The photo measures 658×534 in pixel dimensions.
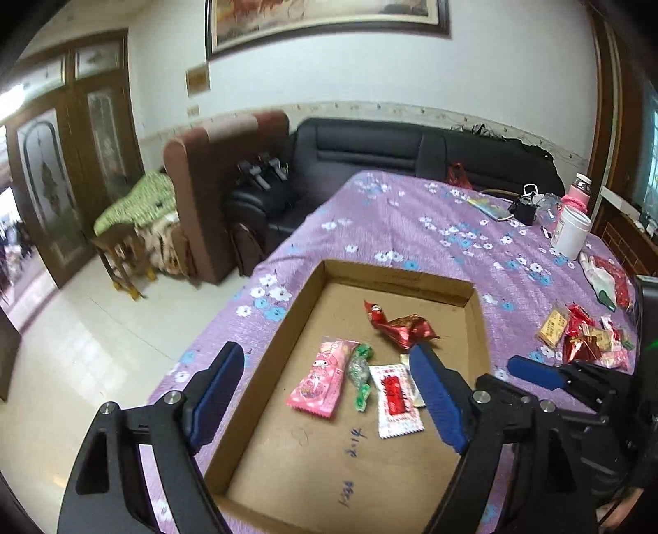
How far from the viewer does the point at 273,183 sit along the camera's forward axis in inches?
52.36

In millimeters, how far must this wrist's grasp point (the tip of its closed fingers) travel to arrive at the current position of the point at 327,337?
148

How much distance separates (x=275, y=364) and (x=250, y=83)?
216.1 centimetres

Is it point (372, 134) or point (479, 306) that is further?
point (372, 134)

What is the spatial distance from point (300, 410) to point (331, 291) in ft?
0.545

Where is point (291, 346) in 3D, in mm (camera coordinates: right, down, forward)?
(-38, 74, 260)

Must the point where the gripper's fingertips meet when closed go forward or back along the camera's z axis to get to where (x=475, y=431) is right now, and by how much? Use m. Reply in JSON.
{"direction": "back", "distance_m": 0.073}

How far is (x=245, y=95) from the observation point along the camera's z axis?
1.608 metres

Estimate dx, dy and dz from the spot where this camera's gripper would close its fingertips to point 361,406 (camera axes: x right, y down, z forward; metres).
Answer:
(0.031, 0.082, 0.073)

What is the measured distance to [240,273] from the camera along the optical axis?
154.6cm

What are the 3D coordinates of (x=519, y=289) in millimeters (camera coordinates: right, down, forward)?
(307, 21, 318)

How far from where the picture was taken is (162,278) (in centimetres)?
157.7

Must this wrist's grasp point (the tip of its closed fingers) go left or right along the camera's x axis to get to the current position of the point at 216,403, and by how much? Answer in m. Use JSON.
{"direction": "left", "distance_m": 0.042}

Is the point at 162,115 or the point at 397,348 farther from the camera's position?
the point at 162,115

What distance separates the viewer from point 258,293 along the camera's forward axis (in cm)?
32.2

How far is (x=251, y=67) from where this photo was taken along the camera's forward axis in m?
1.431

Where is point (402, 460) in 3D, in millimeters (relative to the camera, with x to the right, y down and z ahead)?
(64, 157, 167)

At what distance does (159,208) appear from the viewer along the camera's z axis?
1.501 metres

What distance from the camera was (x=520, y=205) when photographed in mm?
496

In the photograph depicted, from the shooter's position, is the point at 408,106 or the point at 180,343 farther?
the point at 408,106

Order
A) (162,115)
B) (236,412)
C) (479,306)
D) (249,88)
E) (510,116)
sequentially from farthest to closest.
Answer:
(162,115)
(249,88)
(510,116)
(479,306)
(236,412)

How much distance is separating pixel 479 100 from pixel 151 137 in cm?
322.2

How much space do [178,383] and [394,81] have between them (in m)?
1.856

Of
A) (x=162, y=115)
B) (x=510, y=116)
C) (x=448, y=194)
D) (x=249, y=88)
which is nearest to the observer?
(x=448, y=194)

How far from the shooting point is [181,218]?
1.207 m

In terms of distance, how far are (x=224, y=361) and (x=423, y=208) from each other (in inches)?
21.69

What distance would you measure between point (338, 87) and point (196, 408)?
75.54 inches
